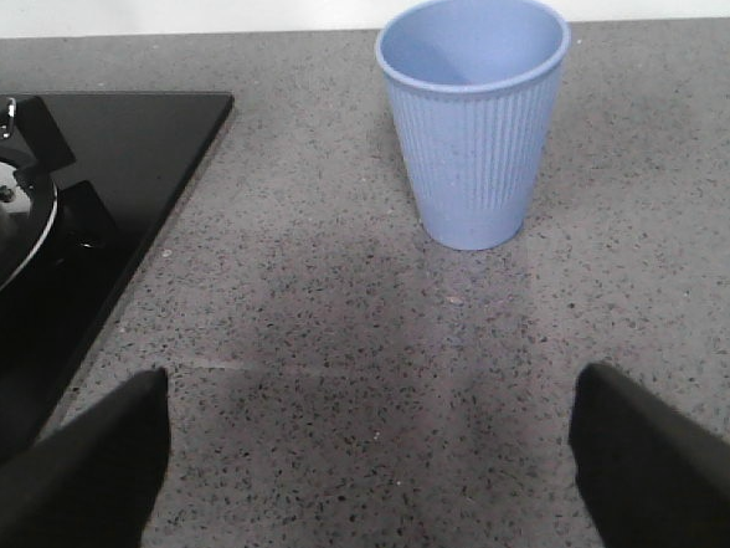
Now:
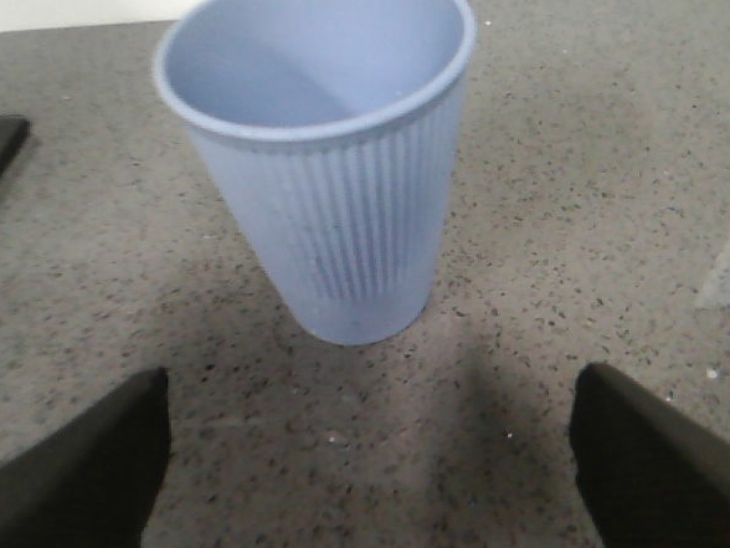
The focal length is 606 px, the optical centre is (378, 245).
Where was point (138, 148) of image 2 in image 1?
[312, 120]
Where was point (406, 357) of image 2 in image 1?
[503, 259]
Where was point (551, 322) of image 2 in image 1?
[608, 245]
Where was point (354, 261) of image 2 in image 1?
[481, 178]
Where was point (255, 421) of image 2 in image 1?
[401, 288]
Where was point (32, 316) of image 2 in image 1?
[251, 220]
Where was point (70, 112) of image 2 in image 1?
[261, 93]
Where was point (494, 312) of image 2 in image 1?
[568, 237]
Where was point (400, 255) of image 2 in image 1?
[509, 179]
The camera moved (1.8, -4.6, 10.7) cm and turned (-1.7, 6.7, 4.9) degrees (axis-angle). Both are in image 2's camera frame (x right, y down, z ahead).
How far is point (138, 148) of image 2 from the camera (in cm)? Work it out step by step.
Same point in image 1: (312, 120)
Lens distortion: small
Corrected for the turn = (312, 120) rotated by (1.7, -6.7, -4.9) degrees = (227, 108)
Parallax in x = 227 - 138 = 89 px
Pixels from centre = 227 - 378 = -151 px
Depth = (focal length × move right - pixels from centre × move ahead) / parallax = (606 × 1.8 - (-151) × 10.7) / 89 = (1090.8 - (-1615.7)) / 89 = 2706.5 / 89 = 30.4 cm
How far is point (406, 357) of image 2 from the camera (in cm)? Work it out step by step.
Same point in image 1: (503, 259)
Lens distortion: small
Corrected for the turn = (503, 259) rotated by (1.7, -6.7, -4.9) degrees = (431, 233)
Parallax in y = 233 - 357 = -124 px
Pixels from centre = 233 - 245 = -12 px
Depth = (focal length × move down - pixels from centre × move ahead) / parallax = (606 × (-4.6) - (-12) × 10.7) / (-124) = (-2787.6 - (-128.4)) / (-124) = -2659.2 / (-124) = 21.4 cm
